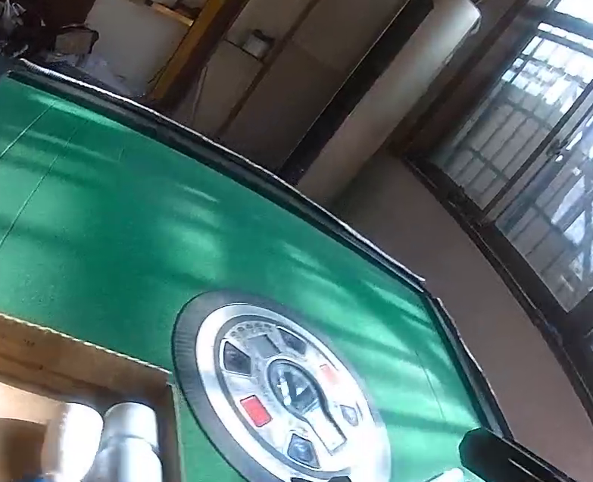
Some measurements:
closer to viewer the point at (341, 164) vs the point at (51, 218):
The point at (51, 218)
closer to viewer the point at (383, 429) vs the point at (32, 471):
The point at (32, 471)
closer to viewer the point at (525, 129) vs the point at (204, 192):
The point at (204, 192)
